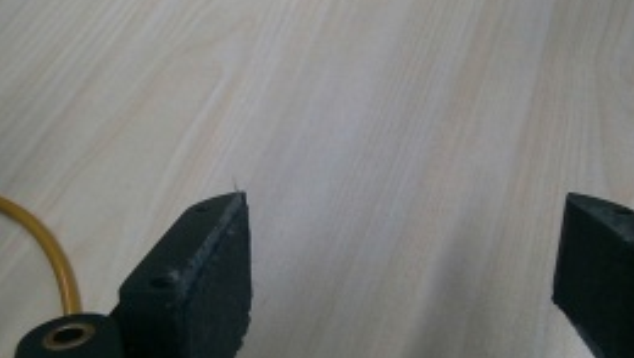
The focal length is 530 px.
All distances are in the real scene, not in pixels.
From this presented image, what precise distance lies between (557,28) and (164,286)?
196mm

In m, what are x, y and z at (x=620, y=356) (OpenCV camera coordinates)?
(0.049, 0.029, 0.080)

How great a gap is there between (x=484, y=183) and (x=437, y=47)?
66mm

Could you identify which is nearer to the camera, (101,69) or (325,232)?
(325,232)

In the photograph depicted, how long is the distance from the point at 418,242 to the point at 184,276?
113 mm

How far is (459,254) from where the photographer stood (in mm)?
170

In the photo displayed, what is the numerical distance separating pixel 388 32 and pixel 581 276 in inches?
6.08

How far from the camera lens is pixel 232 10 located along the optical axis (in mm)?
248

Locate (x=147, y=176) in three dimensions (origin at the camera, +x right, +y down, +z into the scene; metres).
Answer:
(-0.065, -0.001, 0.209)

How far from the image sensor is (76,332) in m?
0.072

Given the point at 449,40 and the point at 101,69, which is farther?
the point at 101,69

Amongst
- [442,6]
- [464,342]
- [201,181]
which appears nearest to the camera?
[464,342]

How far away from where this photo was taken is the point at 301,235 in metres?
0.185

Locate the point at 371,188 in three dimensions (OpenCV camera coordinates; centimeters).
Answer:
(2.0, 0.4, 18.9)

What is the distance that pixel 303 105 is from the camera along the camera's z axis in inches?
8.38

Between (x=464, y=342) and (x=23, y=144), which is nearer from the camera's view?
(x=464, y=342)

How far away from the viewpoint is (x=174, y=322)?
0.237 feet

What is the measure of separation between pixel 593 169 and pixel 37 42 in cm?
24.9

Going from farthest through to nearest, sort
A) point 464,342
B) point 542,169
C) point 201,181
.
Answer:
point 201,181, point 542,169, point 464,342

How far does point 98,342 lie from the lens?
0.226 feet

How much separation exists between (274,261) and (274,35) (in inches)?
4.15

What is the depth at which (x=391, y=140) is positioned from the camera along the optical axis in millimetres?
198

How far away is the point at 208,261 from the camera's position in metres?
0.083
